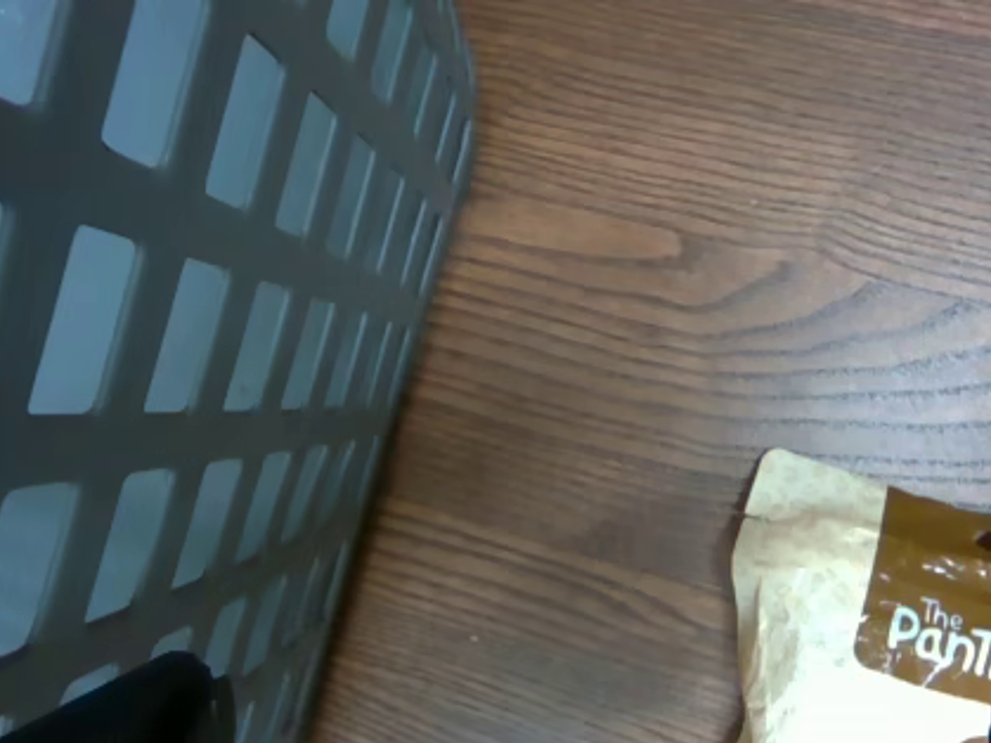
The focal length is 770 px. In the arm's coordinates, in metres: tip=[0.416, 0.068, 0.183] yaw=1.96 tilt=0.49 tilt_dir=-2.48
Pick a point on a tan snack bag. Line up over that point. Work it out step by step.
Tan snack bag: pixel (902, 590)
Going straight down, the gripper lands at: (656, 531)
Error right in the picture ~ 0.079 m
Error up in the picture ~ -0.013 m
Picture right, in the arm's axes = (cos(yaw), sin(yaw)) = (cos(1.96), sin(1.96)) = (-0.379, 0.925)
Picture up, in the arm's axes = (-sin(yaw), cos(yaw)) = (-0.925, -0.379)
Move = error right * picture right + error up * picture up = 0.079 * (-0.379, 0.925) + (-0.013) * (-0.925, -0.379) = (-0.018, 0.078) m
New position = tip + move = (0.416, 0.068) + (-0.018, 0.078) = (0.398, 0.146) m
Length of the move = sqrt((-0.018)**2 + 0.078**2) = 0.080 m
Lined up before the move (within 0.02 m)? 0.080 >= 0.02, so no
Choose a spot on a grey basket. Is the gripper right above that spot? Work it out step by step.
Grey basket: pixel (145, 181)
Going straight down, the gripper lands at: (656, 531)
Error right in the picture ~ -0.066 m
Error up in the picture ~ 0.069 m
Picture right, in the arm's axes = (cos(yaw), sin(yaw)) = (cos(1.96), sin(1.96)) = (-0.379, 0.925)
Picture up, in the arm's axes = (-sin(yaw), cos(yaw)) = (-0.925, -0.379)
Move = error right * picture right + error up * picture up = -0.066 * (-0.379, 0.925) + 0.069 * (-0.925, -0.379) = (-0.039, -0.087) m
New position = tip + move = (0.416, 0.068) + (-0.039, -0.087) = (0.377, -0.019) m
Length of the move = sqrt((-0.039)**2 + (-0.087)**2) = 0.095 m
Lined up (within 0.02 m)? 0.095 >= 0.02, so no
